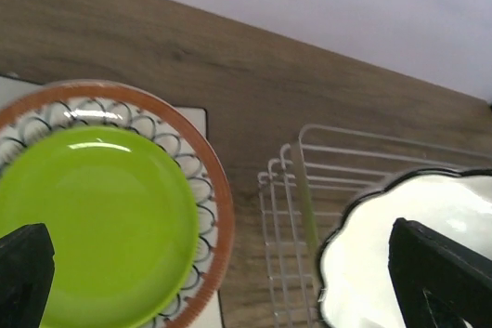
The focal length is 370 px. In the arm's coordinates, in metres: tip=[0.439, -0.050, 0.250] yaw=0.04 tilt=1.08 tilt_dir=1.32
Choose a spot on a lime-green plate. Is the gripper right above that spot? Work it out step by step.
Lime-green plate: pixel (88, 211)
Going straight down, the gripper lands at: (85, 307)
Offset right in the image ≈ -0.008 m
Offset up in the image ≈ 0.065 m
Image right, in the arm's axes = (cos(yaw), sin(yaw)) = (cos(0.04), sin(0.04)) = (0.999, 0.040)
Image up, in the arm's axes = (-sin(yaw), cos(yaw)) = (-0.040, 0.999)
Move = offset right × image right + offset up × image up = -0.008 × (0.999, 0.040) + 0.065 × (-0.040, 0.999) = (-0.011, 0.065) m
New position = tip + move = (0.439, -0.050) + (-0.011, 0.065) = (0.428, 0.015) m
Length of the move = √((-0.011)² + 0.065²) = 0.066 m
Lined up (within 0.02 m)? 0.066 ≥ 0.02, so no
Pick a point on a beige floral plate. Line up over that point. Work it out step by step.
Beige floral plate: pixel (216, 192)
Going straight down, the gripper lands at: (85, 307)
Offset right in the image ≈ 0.092 m
Offset up in the image ≈ 0.091 m
Image right, in the arm's axes = (cos(yaw), sin(yaw)) = (cos(0.04), sin(0.04)) = (0.999, 0.040)
Image up, in the arm's axes = (-sin(yaw), cos(yaw)) = (-0.040, 0.999)
Move = offset right × image right + offset up × image up = 0.092 × (0.999, 0.040) + 0.091 × (-0.040, 0.999) = (0.088, 0.095) m
New position = tip + move = (0.439, -0.050) + (0.088, 0.095) = (0.527, 0.045) m
Length of the move = √(0.088² + 0.095²) = 0.129 m
Lined up before the move (within 0.02 m)? 0.129 ≥ 0.02, so no
